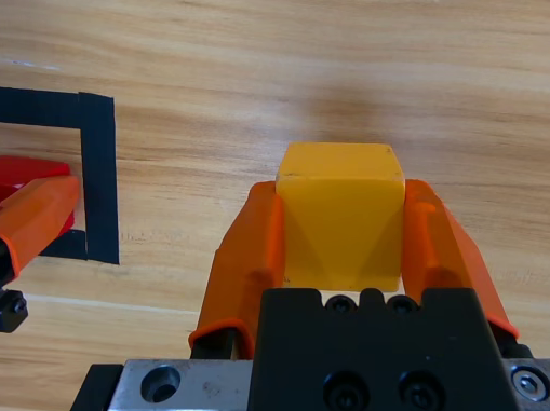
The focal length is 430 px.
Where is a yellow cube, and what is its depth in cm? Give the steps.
Position in the image: (340, 191)
Edge pixels: (285, 216), (402, 216)
Span in the image = 402 - 285 = 117 px
Actual span ~ 3.7 cm
Depth = focal length * actual span / span in the image = 430 * 3.7 / 117 = 13.6 cm
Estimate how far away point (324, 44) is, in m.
0.22
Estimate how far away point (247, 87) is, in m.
0.23
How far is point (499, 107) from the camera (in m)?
0.23
